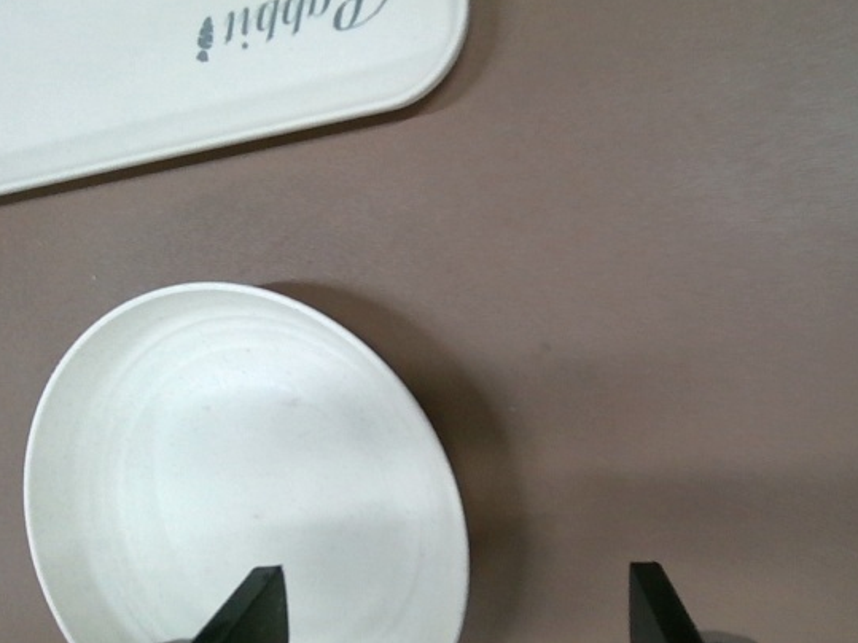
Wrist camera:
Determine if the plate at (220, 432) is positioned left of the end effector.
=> Yes.
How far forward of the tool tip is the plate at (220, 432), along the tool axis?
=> Roughly 9.8 centimeters.
